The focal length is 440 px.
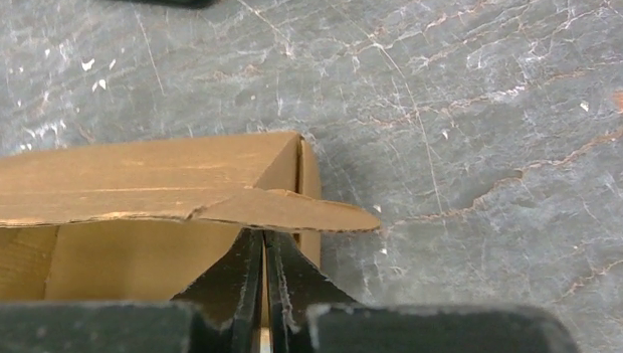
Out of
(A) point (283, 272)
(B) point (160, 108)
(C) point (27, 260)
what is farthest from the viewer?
(B) point (160, 108)

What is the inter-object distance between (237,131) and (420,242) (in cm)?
13.1

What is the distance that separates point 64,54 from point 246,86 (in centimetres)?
16.3

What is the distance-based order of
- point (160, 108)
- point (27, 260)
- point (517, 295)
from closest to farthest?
point (517, 295)
point (27, 260)
point (160, 108)

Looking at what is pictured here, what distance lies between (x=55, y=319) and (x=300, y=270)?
0.068 m

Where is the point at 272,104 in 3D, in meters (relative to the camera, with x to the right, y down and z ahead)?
(-0.026, -0.047, 0.281)

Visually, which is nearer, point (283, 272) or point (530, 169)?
point (283, 272)

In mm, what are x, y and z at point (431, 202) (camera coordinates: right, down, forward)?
(65, 14, 244)

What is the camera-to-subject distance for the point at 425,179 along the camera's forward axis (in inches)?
9.79

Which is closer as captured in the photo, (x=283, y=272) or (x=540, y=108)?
(x=283, y=272)

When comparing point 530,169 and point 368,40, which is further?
point 368,40

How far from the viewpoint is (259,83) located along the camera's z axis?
0.944ft

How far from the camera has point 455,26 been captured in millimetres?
277

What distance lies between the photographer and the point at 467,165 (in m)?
0.247

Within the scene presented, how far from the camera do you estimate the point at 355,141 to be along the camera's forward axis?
0.263 meters

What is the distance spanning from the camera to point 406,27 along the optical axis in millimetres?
282

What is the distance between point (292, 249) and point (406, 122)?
6.68 inches

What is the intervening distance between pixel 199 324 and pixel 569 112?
263mm

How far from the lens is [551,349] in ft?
0.111

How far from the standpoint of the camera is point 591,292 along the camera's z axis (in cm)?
21.8

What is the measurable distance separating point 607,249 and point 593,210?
2.0cm

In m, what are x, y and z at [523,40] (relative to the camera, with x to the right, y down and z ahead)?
(0.123, -0.079, 0.266)

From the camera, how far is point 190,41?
1.016 feet
